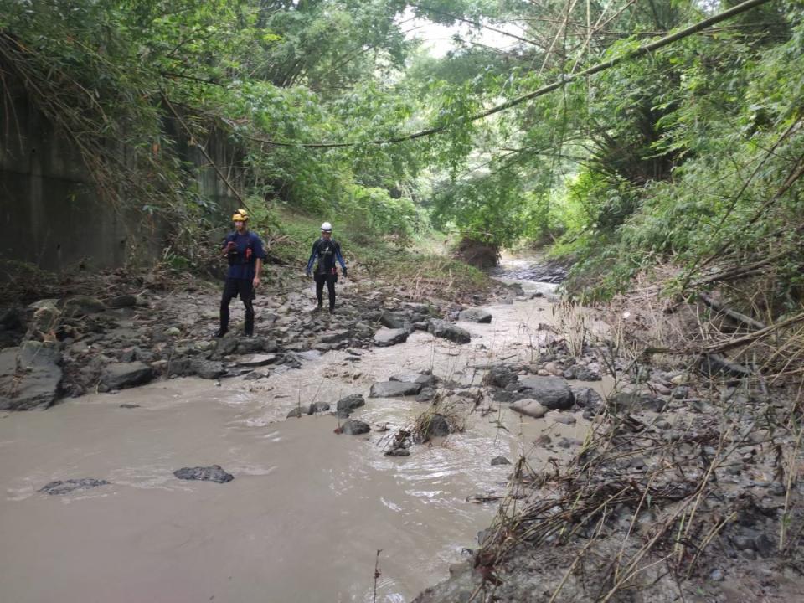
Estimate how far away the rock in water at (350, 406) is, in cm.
498.8
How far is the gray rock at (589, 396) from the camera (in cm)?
510.2
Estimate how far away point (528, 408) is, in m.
4.89
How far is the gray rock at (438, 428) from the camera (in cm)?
433.6
